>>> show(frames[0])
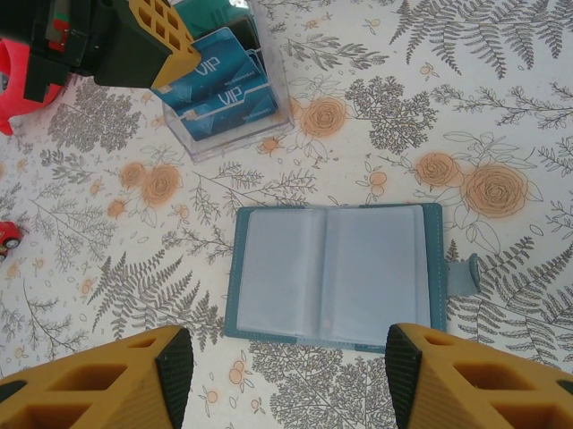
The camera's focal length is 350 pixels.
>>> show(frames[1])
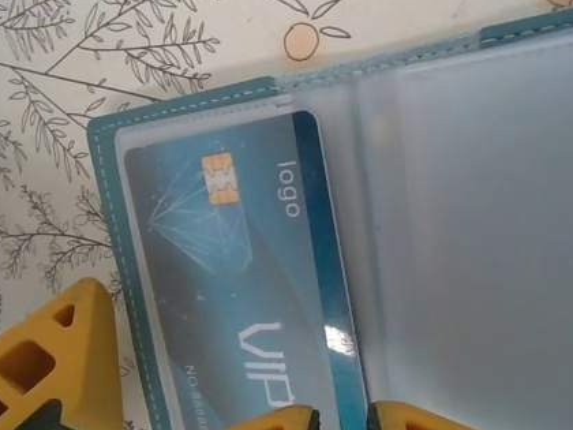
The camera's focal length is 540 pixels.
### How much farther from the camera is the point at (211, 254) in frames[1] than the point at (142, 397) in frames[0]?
2.4 inches

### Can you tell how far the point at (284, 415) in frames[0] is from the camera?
around 9.6 inches

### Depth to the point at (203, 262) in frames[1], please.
around 5.0 inches

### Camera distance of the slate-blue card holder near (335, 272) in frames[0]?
around 10.0 inches

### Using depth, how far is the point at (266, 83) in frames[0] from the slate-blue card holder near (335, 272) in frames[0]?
around 6.6 inches

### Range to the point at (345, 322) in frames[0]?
around 9.5 inches

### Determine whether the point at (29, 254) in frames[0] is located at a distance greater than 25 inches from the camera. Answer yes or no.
no

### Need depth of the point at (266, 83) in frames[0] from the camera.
around 11.7 inches

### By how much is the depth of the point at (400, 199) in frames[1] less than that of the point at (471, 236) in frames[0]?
5.4 inches

